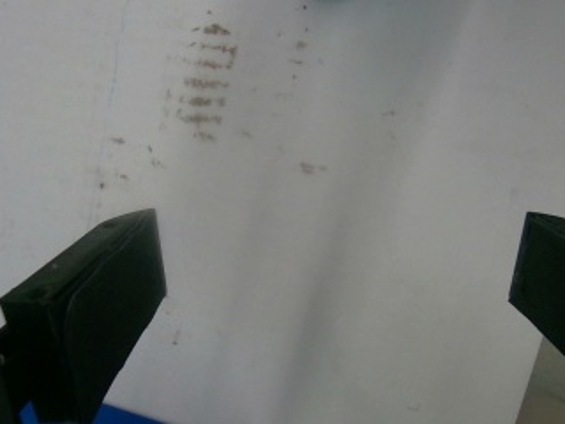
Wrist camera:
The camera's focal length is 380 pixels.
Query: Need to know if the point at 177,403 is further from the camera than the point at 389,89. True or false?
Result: true
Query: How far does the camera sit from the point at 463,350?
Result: 23.0 centimetres
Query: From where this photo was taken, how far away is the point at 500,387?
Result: 22.8 centimetres
